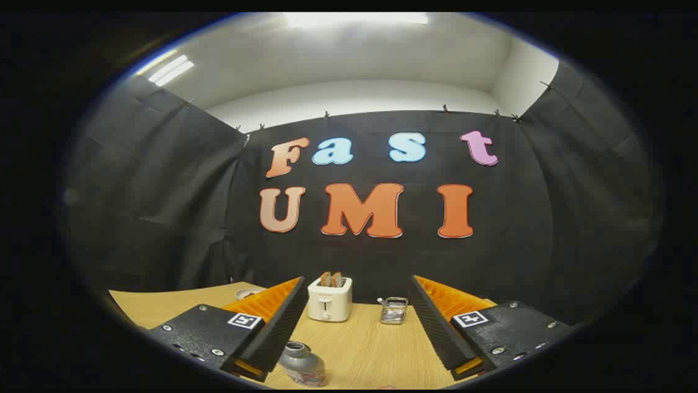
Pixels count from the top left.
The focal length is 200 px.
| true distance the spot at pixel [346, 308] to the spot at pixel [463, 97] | 208.0 cm |
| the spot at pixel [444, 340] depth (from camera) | 6.2 cm |
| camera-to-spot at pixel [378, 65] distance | 149.9 cm |
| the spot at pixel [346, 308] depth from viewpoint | 50.7 cm |
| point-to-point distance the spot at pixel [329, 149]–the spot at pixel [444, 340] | 101.5 cm |
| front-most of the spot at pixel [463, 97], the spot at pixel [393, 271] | the spot at pixel [393, 271] |
